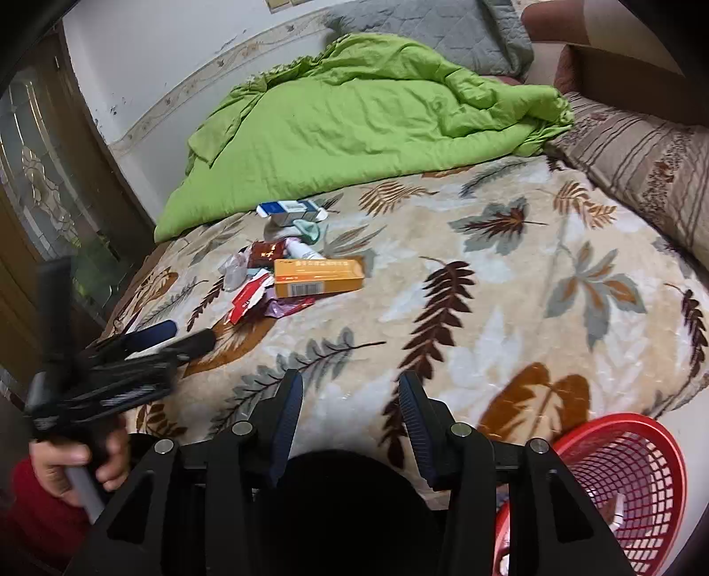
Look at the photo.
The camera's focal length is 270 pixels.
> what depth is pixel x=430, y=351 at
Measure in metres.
0.241 metres.
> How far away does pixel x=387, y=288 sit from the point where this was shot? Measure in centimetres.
31.8 centimetres.
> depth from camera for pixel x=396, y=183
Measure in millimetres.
526 millimetres.
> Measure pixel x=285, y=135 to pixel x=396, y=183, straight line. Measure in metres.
0.345 metres.
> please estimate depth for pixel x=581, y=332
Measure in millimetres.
192 millimetres.
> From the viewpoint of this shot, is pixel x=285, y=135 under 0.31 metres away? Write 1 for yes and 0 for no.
0
